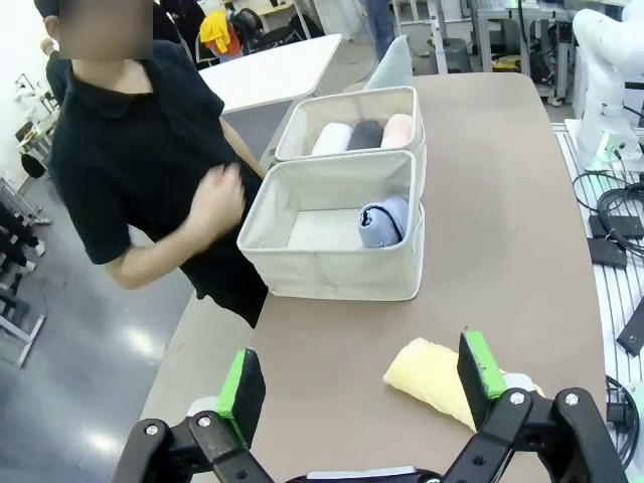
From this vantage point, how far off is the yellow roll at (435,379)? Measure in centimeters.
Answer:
43.1
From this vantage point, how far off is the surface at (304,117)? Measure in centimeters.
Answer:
82.8
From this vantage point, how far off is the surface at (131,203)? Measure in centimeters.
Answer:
60.8
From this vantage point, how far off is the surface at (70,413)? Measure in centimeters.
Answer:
168.4
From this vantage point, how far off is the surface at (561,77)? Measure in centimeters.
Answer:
185.7
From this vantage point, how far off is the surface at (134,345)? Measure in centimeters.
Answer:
187.7
